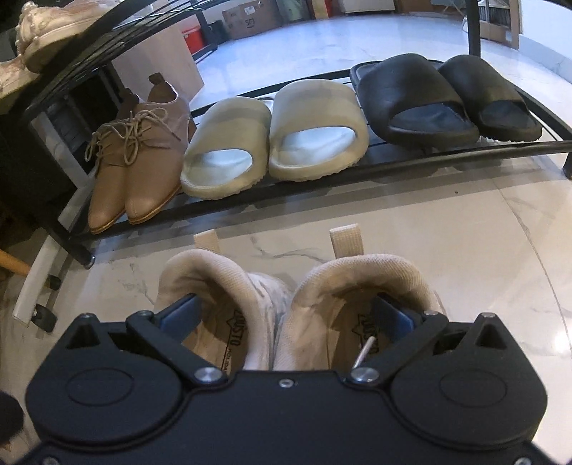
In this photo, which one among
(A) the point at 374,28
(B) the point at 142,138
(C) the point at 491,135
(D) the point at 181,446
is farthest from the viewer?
(A) the point at 374,28

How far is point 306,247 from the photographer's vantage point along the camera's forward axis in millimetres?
260

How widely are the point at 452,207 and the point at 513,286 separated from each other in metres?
0.107

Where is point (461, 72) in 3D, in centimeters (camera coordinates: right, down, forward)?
(21.5, -20.1, 22.9)

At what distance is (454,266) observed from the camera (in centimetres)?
20.2

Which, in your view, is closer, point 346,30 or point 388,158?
point 388,158

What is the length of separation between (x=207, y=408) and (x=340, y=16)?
9.137ft

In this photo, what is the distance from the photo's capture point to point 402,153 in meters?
0.246

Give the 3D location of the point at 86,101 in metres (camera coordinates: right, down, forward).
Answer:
(-0.435, -0.291, 0.400)

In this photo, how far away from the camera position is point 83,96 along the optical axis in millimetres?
389

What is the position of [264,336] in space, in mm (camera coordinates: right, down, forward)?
(-9, 43, 108)

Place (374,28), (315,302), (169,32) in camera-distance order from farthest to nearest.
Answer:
1. (374,28)
2. (169,32)
3. (315,302)

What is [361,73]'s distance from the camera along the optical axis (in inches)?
13.62

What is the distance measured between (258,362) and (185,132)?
12.86 inches

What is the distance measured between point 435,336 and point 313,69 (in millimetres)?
765

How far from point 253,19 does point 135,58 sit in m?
2.045

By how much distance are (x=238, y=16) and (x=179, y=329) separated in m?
2.692

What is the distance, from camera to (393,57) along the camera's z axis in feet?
0.845

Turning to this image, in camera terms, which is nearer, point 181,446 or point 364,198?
point 181,446

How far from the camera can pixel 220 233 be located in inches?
12.11

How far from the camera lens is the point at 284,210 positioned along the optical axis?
0.992 ft

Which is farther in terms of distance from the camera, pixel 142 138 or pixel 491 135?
pixel 142 138

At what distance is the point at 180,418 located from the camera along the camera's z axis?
0.041 m
